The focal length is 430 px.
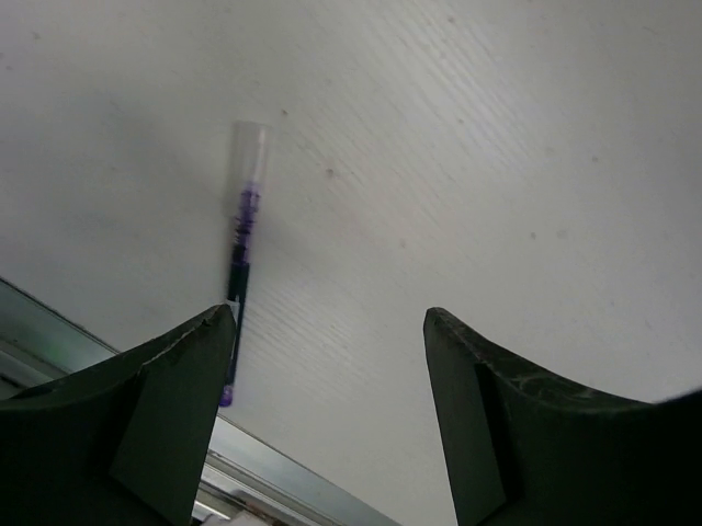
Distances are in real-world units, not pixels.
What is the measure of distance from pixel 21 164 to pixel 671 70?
0.32 meters

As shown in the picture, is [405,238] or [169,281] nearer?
[169,281]

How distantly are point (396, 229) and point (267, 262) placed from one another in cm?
6.7

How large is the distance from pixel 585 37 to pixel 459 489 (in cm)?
22.3

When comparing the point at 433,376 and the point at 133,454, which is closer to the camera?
the point at 133,454

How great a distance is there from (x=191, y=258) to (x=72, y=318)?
0.06 metres

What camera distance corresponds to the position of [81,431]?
65mm

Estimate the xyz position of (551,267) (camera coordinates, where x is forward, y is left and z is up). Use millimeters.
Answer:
(247, -120, 0)

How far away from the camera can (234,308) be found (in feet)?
0.69

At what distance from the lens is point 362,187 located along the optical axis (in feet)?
0.69

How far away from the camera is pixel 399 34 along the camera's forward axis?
0.20 m

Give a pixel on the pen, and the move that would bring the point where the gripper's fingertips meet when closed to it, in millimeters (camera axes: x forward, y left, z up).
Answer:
(242,225), offset (52, 41, 36)

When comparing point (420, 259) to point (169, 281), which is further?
point (420, 259)

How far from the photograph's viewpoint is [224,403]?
22.1 centimetres

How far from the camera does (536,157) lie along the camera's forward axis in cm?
22.6

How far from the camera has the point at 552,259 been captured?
9.65 inches

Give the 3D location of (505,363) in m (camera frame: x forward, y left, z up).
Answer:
(0.093, -0.035, -0.021)

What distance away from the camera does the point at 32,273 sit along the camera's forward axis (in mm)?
187
